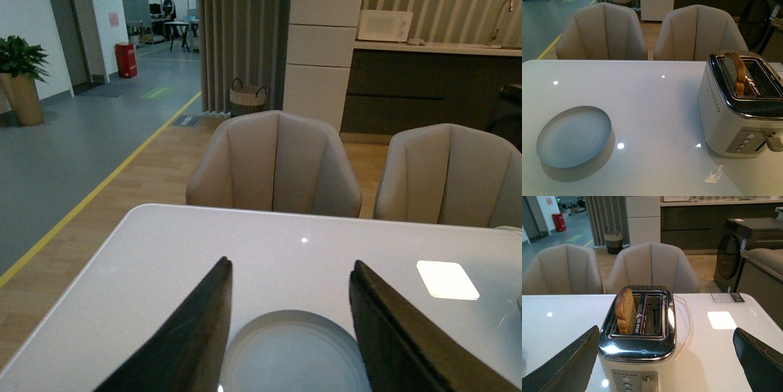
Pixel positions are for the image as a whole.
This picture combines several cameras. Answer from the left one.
Say the move that gets the fingers lined up with the plate near (293, 355). Reply in plain English.
Answer: 3.7 cm right and 33.9 cm down to line up with the plate near (293, 355).
Would the gripper still be short of the plate near (293, 355) after advancing 49 cm in the direction it points?
Answer: No
